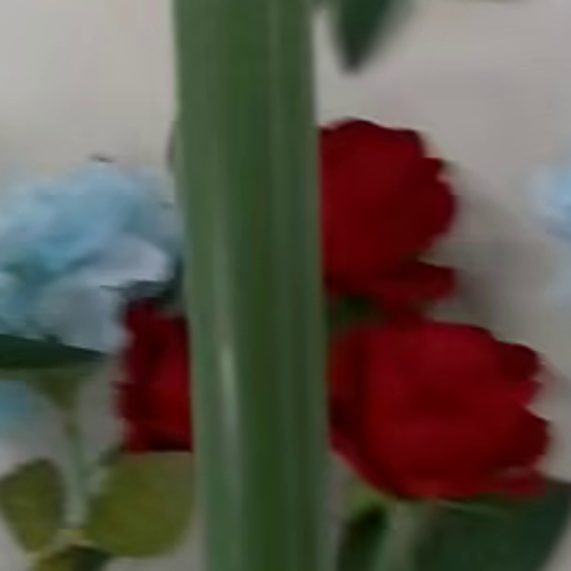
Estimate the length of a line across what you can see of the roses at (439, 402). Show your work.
Actual size ≈ 6.1 cm
Edges: (439, 321), (439, 500)
Apparent size = 500 - 321 = 179 px
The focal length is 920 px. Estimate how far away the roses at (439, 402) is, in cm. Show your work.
Depth = focal length · actual size / apparent size = 920 · 6.1 / 179 = 31.4 cm
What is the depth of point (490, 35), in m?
0.40
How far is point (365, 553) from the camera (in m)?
0.37
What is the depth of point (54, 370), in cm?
33.7
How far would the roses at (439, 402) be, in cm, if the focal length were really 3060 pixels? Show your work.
Depth = focal length · actual size / apparent size = 3060 · 6.1 / 179 = 104.3 cm
